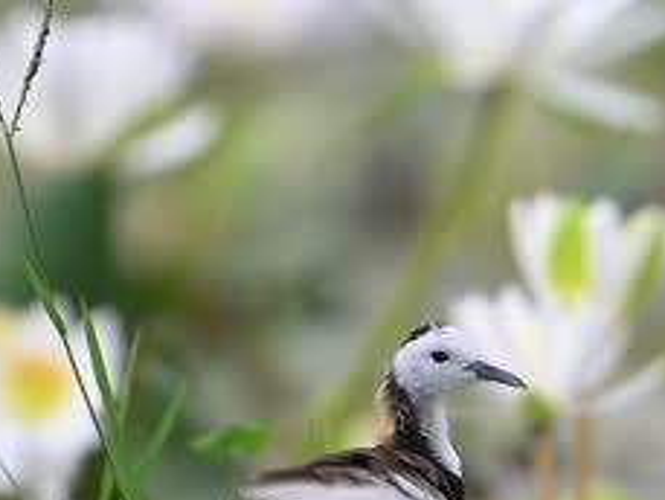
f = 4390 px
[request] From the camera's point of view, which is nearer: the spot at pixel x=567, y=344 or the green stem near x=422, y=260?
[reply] spot at pixel x=567, y=344
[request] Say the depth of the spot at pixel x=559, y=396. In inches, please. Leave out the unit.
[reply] 74.5
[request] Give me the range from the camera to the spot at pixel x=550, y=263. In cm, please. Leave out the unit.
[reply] 188.7
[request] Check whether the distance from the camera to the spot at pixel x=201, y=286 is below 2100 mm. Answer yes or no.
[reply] No
